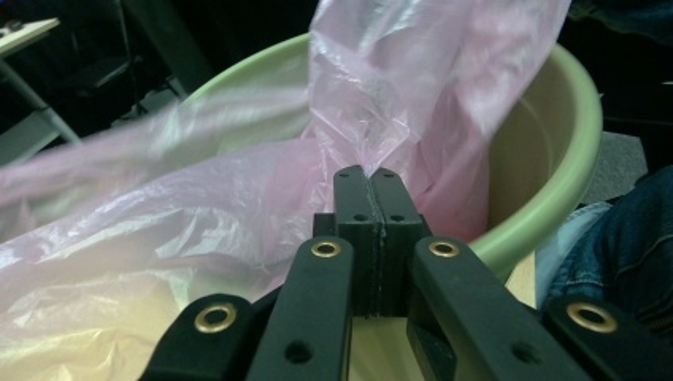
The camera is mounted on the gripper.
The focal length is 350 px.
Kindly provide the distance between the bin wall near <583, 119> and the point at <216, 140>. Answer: That's roughly 8.5 inches.
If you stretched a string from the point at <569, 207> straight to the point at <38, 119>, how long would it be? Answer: Roughly 89.5 inches.
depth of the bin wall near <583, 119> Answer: 4.8 inches.
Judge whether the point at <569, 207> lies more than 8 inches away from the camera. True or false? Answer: False
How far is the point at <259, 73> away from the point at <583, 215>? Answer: That's roughly 13.7 inches.
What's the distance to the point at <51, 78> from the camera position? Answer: 72.9 inches or so.
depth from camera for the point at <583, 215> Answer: Estimated at 14.0 inches.
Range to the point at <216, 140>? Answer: It's 9.8 inches away.
